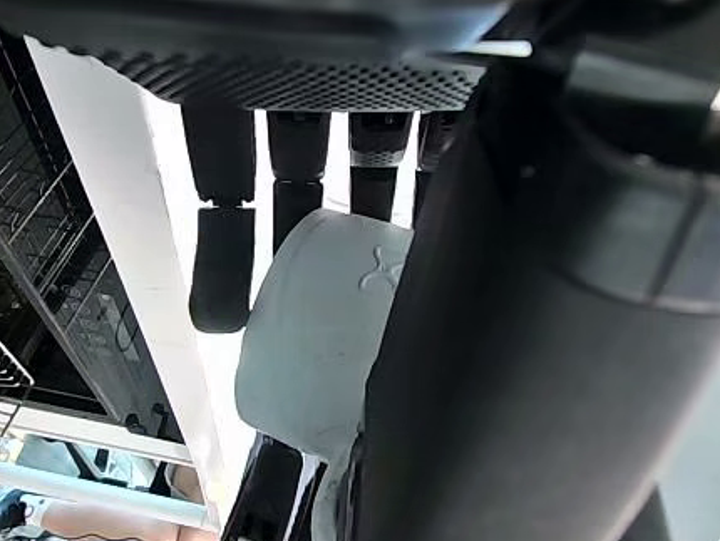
Work out whether the surface at (345,76) or the surface at (342,334) is the more distant one. Answer in JSON.
=> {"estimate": "surface at (342,334)"}
How much larger is the depth of the cup near (305,332) than that of the surface at (297,54)? Measure in millimetres. Answer in JSON.
=> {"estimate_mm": 65}
Estimate, in the real 3D scene, the distance from the cup near (305,332) to the surface at (201,131). Measure in millimetres. Answer in JSON.
=> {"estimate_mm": 55}
Is the camera closer to the surface at (54,275) than to the surface at (94,195)? Answer in JSON.
=> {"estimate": false}
